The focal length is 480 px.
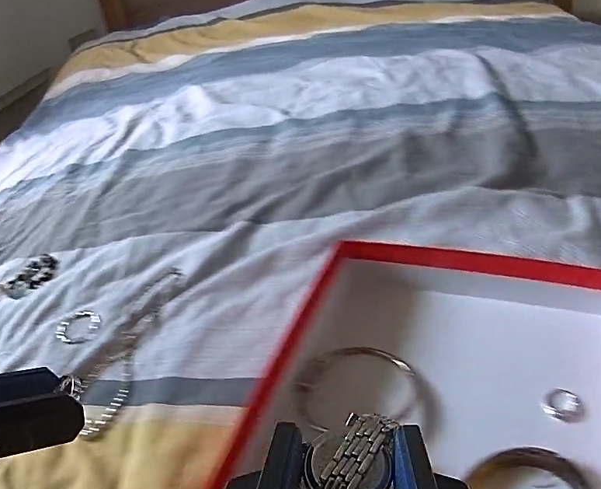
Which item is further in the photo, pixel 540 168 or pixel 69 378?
pixel 540 168

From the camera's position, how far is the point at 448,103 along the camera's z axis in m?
0.591

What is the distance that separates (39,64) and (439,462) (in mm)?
2463

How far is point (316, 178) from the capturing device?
488 millimetres

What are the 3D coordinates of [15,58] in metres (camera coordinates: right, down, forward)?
(-1.333, -0.906, 1.832)

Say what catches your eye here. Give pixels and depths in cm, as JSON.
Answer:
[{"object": "steel watch", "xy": [348, 468], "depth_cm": 10.7}]

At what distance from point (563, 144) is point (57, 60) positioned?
2301 millimetres

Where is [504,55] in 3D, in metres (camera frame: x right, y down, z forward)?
(0.357, -0.356, 0.770)

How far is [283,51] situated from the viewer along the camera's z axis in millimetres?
1096

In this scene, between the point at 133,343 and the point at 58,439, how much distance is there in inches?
8.64

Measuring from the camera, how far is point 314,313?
0.976 feet

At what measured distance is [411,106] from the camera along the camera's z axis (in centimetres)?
60.6

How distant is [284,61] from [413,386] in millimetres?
886

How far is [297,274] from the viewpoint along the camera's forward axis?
1.225 ft

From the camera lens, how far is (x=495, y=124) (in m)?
0.503

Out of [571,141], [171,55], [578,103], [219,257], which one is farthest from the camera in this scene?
[171,55]

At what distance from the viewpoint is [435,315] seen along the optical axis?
301 mm

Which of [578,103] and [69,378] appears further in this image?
[578,103]
